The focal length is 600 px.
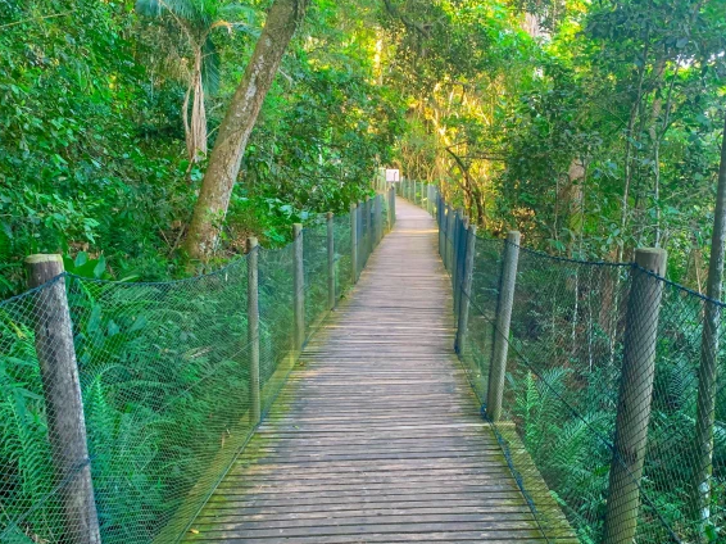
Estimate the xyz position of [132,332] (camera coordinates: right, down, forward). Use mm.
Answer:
(-1699, 455, 4527)

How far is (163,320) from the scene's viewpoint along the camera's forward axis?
4594 mm

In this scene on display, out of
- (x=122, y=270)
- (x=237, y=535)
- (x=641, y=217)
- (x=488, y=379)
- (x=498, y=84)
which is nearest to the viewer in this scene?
(x=237, y=535)

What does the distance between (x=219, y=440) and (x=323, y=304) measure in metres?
5.00

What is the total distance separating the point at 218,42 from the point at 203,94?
869 mm

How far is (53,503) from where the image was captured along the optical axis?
2796 millimetres

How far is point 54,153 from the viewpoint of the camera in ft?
19.0

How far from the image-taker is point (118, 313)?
4175 millimetres

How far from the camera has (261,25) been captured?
12596 millimetres

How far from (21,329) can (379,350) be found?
425cm

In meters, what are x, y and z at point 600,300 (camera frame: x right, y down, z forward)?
(2.52, 0.31, 6.23)

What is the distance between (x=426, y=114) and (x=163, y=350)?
27.3m

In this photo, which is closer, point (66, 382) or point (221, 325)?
point (66, 382)

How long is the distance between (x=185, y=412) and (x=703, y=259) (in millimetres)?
9001

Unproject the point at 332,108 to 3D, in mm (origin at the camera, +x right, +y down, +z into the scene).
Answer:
(-606, -3361, 12587)

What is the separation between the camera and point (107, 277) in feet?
19.0

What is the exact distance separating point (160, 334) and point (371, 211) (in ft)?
37.3

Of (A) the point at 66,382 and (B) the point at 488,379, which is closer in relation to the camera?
(A) the point at 66,382

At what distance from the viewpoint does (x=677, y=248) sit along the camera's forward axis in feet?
28.3

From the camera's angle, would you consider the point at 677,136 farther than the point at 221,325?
Yes

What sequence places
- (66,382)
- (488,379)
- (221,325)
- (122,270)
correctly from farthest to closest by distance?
(122,270)
(488,379)
(221,325)
(66,382)

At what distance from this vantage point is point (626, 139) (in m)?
8.13

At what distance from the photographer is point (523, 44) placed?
13334 mm
